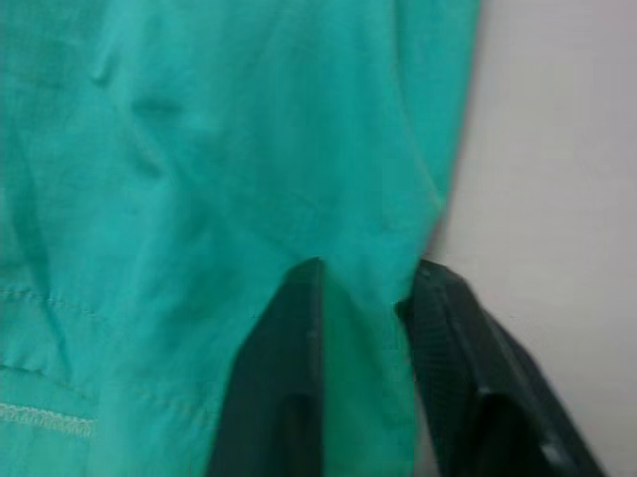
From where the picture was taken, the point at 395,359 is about 9.0 cm away.
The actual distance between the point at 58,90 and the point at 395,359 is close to 11.3 cm.
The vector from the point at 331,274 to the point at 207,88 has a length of 5.2 cm.
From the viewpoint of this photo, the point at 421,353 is 8.0 cm away.
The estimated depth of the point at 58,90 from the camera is 10.5 cm.
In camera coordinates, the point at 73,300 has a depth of 10.7 cm.
